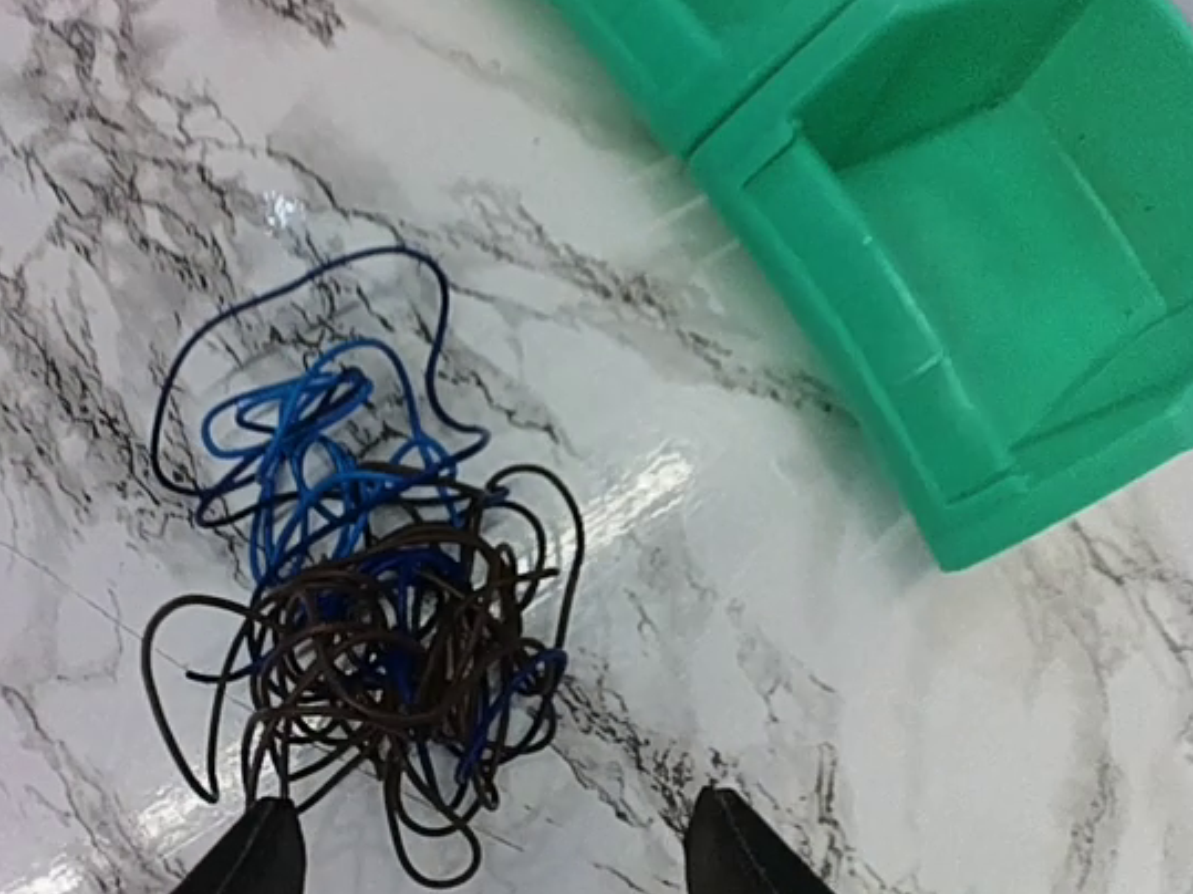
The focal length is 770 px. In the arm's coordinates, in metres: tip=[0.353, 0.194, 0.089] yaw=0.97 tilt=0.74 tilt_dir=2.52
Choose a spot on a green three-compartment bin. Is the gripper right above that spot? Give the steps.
Green three-compartment bin: at (948, 129)
Where the gripper would land: (489, 767)
Offset right in the picture ≈ 0.160 m
Offset up in the picture ≈ 0.188 m
Picture right, in the arm's axes = (cos(yaw), sin(yaw)) = (cos(0.97), sin(0.97)) = (0.565, 0.825)
Picture up, in the arm's axes = (-sin(yaw), cos(yaw)) = (-0.825, 0.565)
Move = offset right × picture right + offset up × picture up = 0.160 × (0.565, 0.825) + 0.188 × (-0.825, 0.565) = (-0.065, 0.238) m
Target = tip + move = (0.353, 0.194) + (-0.065, 0.238) = (0.288, 0.432) m
Length of the move = √((-0.065)² + 0.238²) = 0.247 m
Lined up (within 0.02 m)? 0.247 ≥ 0.02, so no
